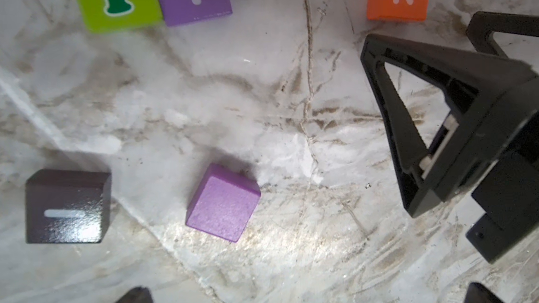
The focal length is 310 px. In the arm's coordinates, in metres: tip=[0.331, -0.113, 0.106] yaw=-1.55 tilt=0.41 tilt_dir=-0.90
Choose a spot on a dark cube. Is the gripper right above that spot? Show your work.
Dark cube: at (67, 206)
Where the gripper would land: (261, 191)
Gap right in the image ≈ -0.088 m
Gap up in the image ≈ 0.006 m (as if seen from straight overhead; perspective puts the point's pixel below the landing spot)
Image right, in the arm's axes = (cos(yaw), sin(yaw)) = (cos(-1.55), sin(-1.55)) = (0.021, -1.000)
Image up, in the arm's axes = (-sin(yaw), cos(yaw)) = (1.000, 0.021)
Move = gap right * image right + gap up * image up = -0.088 * (0.021, -1.000) + 0.006 * (1.000, 0.021) = (0.004, 0.088) m
Target = tip + move = (0.331, -0.113) + (0.004, 0.088) = (0.335, -0.025) m
Length of the move = sqrt(0.004^2 + 0.088^2) = 0.088 m
Lined up (within 0.02 m)? 0.088 >= 0.02, so no
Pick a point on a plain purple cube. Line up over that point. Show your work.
Plain purple cube: at (224, 203)
Where the gripper would land: (261, 191)
Gap right in the image ≈ -0.019 m
Gap up in the image ≈ -0.003 m
Image right, in the arm's axes = (cos(yaw), sin(yaw)) = (cos(-1.55), sin(-1.55)) = (0.021, -1.000)
Image up, in the arm's axes = (-sin(yaw), cos(yaw)) = (1.000, 0.021)
Move = gap right * image right + gap up * image up = -0.019 * (0.021, -1.000) + (-0.003) * (1.000, 0.021) = (-0.003, 0.019) m
Target = tip + move = (0.331, -0.113) + (-0.003, 0.019) = (0.328, -0.094) m
Length of the move = sqrt((-0.003)^2 + 0.019^2) = 0.019 m
Lined up already (within 0.02 m)? 0.019 < 0.02, so yes
